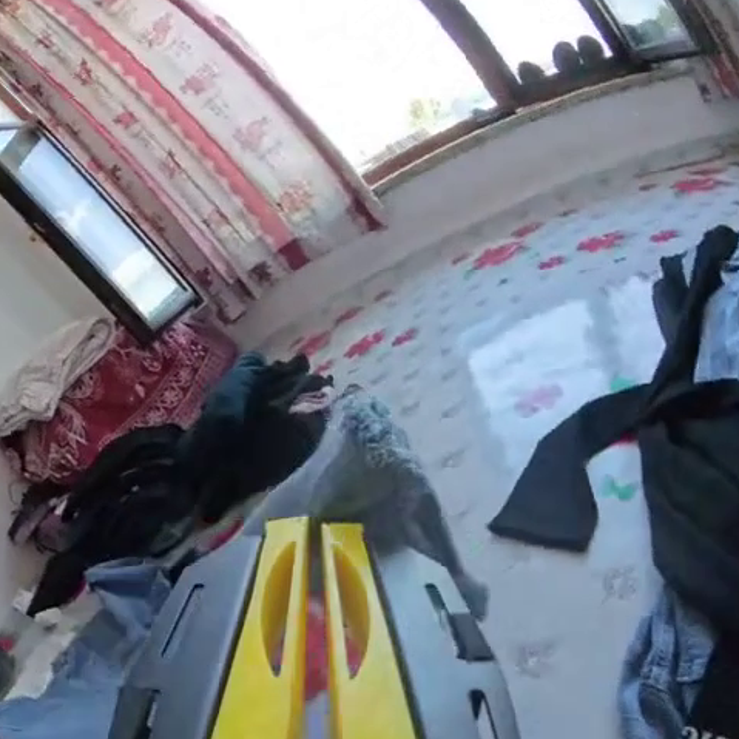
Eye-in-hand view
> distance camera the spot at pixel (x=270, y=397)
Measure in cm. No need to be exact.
Its depth is about 100 centimetres.
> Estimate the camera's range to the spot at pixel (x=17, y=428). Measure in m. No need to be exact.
Its depth is about 1.53 metres.
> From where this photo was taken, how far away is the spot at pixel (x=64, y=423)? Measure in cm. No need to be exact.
Around 153 centimetres.
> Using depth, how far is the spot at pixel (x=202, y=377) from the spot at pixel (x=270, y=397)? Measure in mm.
I get 1310 millimetres.
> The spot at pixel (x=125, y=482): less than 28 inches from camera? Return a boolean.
False
